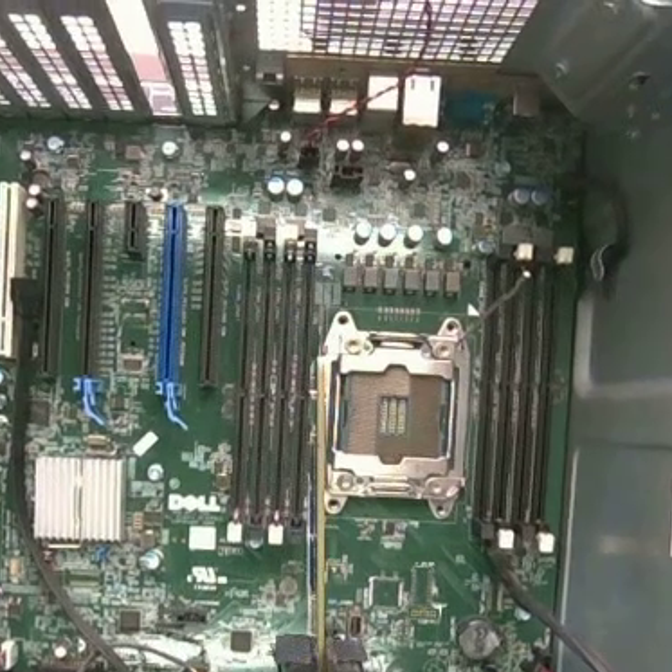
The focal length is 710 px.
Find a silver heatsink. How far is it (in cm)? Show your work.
Position in the image: (76, 499)
Opposite edges: (33, 497), (123, 500)
Apparent span = sqrt((123 - 33)**2 + (500 - 497)**2) = 90 px
True span ~ 4.5 cm
Depth = focal length * true span / apparent span = 710 * 4.5 / 90 = 35.5 cm
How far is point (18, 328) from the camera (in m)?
0.350
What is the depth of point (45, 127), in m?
0.360
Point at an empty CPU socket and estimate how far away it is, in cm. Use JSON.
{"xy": [393, 413], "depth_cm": 36.4}
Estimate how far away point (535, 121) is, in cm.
36.2
